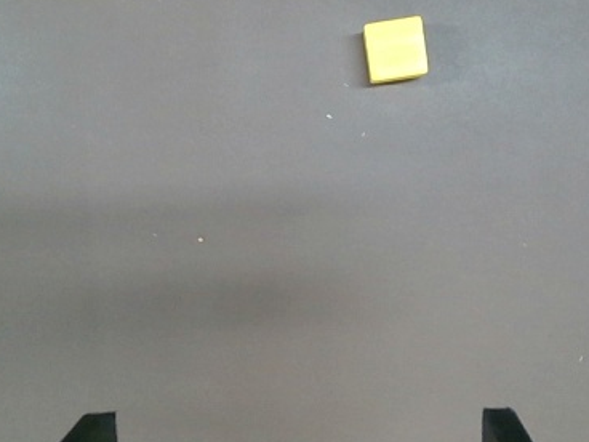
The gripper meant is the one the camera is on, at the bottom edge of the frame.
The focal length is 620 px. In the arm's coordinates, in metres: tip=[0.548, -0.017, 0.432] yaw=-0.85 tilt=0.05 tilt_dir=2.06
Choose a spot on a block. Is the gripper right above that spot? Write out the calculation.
Block: pixel (396, 50)
Going straight down, the gripper lands at: (346, 210)
Error right in the picture ≈ 0.046 m
Error up in the picture ≈ 0.145 m
Picture right, in the arm's axes = (cos(yaw), sin(yaw)) = (cos(-0.85), sin(-0.85)) = (0.660, -0.751)
Picture up, in the arm's axes = (-sin(yaw), cos(yaw)) = (0.751, 0.660)
Move = error right × picture right + error up × picture up = 0.046 × (0.660, -0.751) + 0.145 × (0.751, 0.660) = (0.139, 0.061) m
New position = tip + move = (0.548, -0.017) + (0.139, 0.061) = (0.687, 0.044) m
Length of the move = √(0.139² + 0.061²) = 0.152 m
Lined up (within 0.02 m)? 0.152 ≥ 0.02, so no
